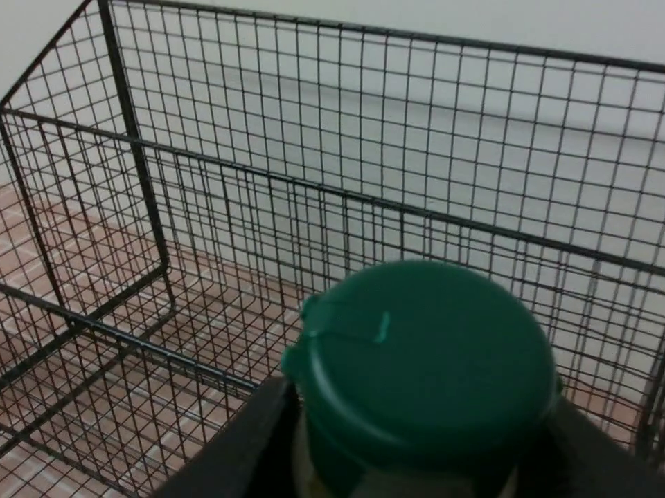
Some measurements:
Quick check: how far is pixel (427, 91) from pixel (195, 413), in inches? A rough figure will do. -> about 10 in
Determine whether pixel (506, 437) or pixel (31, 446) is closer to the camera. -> pixel (506, 437)
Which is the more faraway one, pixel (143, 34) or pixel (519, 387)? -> pixel (143, 34)
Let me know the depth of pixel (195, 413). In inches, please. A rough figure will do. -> about 17 in
